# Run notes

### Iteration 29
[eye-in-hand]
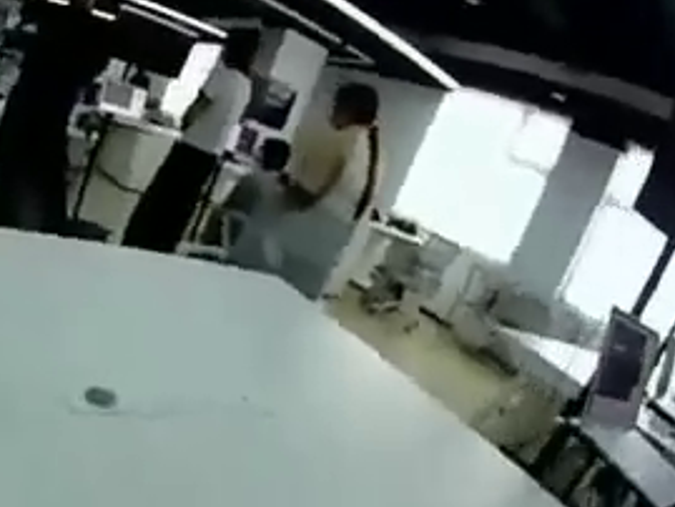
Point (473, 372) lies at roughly 451.4 cm from the camera.
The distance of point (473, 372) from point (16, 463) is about 446.8 cm.
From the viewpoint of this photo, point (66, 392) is 53.3 cm away.

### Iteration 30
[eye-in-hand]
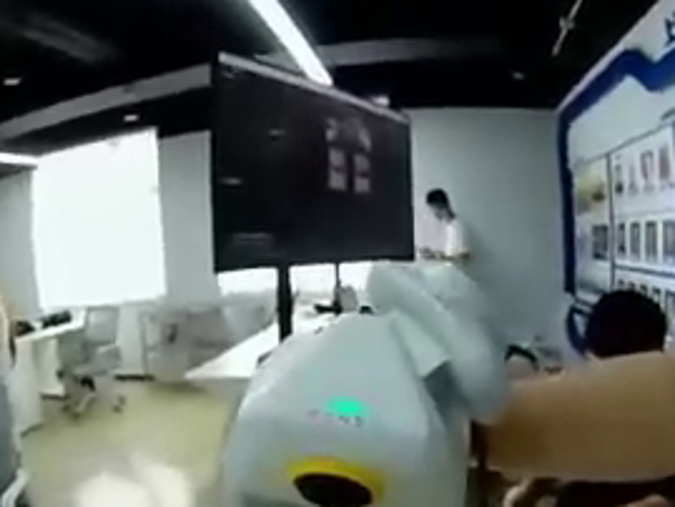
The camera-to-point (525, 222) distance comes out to 469.2 cm.
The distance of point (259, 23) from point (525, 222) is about 284.5 cm.
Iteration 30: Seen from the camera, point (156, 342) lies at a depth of 492.6 cm.
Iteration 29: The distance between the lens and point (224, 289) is 115.2 cm.
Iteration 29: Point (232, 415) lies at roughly 65.1 cm from the camera.
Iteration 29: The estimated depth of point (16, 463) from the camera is 39.1 cm.
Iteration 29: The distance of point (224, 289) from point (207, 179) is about 191.7 cm.
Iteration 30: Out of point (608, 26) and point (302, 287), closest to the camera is point (608, 26).
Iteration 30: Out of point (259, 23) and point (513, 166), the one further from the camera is point (513, 166).
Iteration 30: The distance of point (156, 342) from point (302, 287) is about 152.8 cm.
